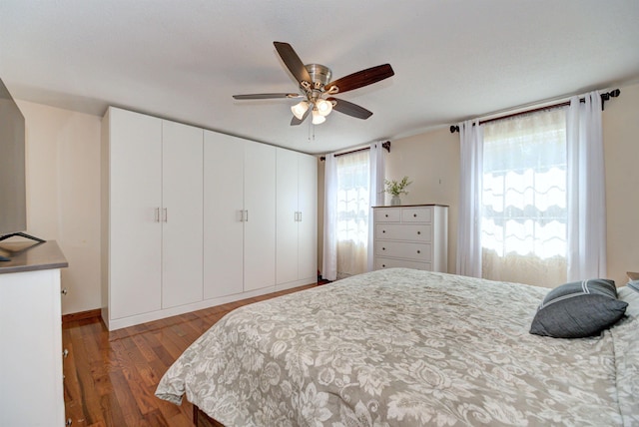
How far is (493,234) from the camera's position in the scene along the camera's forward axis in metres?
3.05

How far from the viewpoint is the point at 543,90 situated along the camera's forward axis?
2471 millimetres

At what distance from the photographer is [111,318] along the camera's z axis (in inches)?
107

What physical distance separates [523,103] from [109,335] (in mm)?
4774

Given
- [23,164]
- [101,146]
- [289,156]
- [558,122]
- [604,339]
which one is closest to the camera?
[604,339]

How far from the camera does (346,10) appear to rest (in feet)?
5.02

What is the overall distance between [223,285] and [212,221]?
0.87m

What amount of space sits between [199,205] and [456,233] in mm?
3251

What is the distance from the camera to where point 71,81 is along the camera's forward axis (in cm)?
232

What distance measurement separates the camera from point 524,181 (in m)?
2.84

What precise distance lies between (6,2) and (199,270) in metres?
2.69

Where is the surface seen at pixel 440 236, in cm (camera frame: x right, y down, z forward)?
(147, 28, 325)

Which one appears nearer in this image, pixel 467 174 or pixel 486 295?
pixel 486 295

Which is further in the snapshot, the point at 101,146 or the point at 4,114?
the point at 101,146

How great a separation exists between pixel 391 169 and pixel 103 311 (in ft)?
13.5

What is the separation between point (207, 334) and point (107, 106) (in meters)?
2.80

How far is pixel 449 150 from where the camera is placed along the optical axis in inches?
137

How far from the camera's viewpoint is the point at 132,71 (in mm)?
2166

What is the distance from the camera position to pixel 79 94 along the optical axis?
8.43 ft

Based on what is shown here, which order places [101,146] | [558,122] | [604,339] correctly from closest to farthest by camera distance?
1. [604,339]
2. [558,122]
3. [101,146]

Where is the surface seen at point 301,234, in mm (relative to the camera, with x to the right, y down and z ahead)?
(-318, 369, 4621)

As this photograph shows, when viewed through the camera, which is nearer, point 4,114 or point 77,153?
point 4,114

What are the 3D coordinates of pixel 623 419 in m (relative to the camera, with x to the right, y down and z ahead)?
(0.72, 0.48, 0.63)
